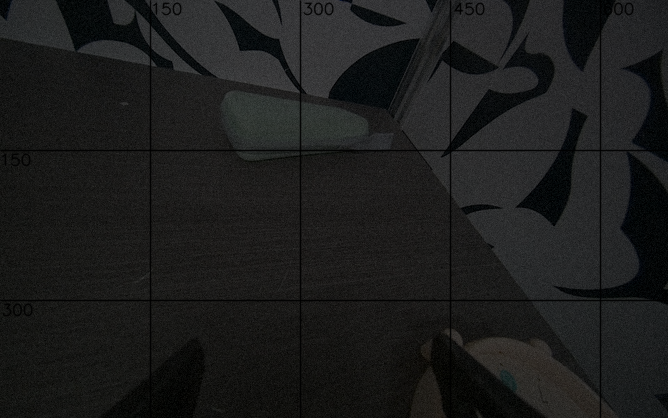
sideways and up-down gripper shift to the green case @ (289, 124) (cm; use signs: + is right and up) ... (-3.3, +5.1)
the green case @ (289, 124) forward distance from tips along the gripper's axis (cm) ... 18.6
